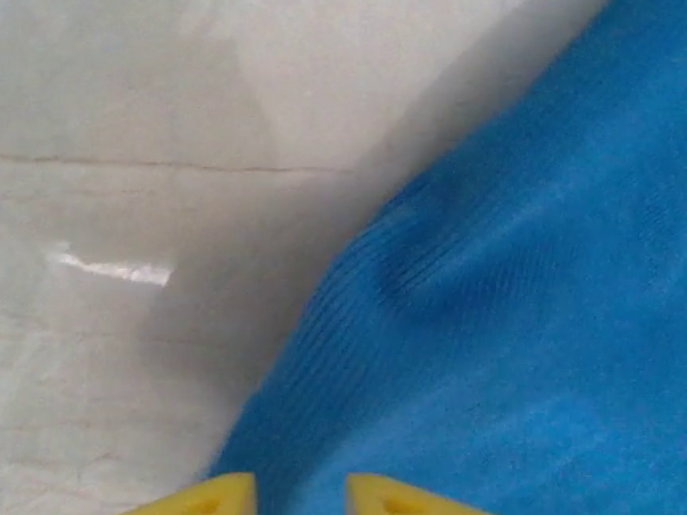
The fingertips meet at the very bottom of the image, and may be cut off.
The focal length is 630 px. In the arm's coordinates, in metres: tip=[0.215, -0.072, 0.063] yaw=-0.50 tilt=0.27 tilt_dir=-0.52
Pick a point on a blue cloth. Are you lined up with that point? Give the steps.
Blue cloth: at (562, 339)
Spot straight below the gripper: (256, 386)
Offset right in the picture ≈ 0.073 m
Offset up in the picture ≈ -0.007 m (as if seen from straight overhead; perspective puts the point's pixel above the landing spot)
Picture right, in the arm's axes = (cos(yaw), sin(yaw)) = (cos(-0.50), sin(-0.50)) = (0.878, -0.479)
Picture up, in the arm's axes = (-sin(yaw), cos(yaw)) = (0.479, 0.878)
Move = offset right × picture right + offset up × picture up = 0.073 × (0.878, -0.479) + (-0.007) × (0.479, 0.878) = (0.061, -0.041) m
Target = tip + move = (0.215, -0.072) + (0.061, -0.041) = (0.276, -0.113) m
Distance to move = √(0.061² + (-0.041)²) = 0.073 m
Lined up (within 0.02 m)? 0.073 ≥ 0.02, so no
